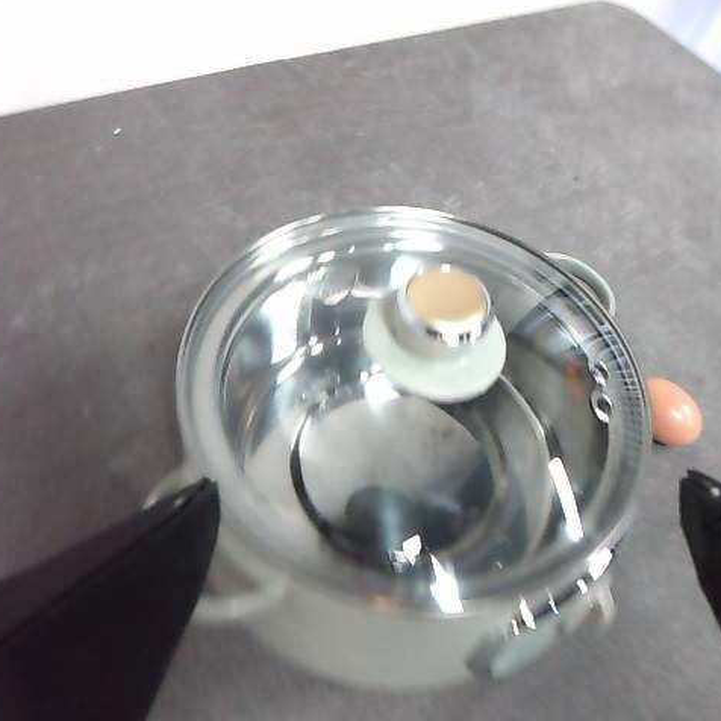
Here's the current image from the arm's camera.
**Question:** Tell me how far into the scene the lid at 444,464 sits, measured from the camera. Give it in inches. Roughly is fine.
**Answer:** around 17 in

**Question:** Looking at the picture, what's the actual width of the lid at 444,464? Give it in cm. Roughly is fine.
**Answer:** around 24 cm

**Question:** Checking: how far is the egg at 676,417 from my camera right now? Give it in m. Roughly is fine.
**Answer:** around 0.51 m

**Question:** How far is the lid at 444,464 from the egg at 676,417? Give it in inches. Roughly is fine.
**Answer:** around 7 in

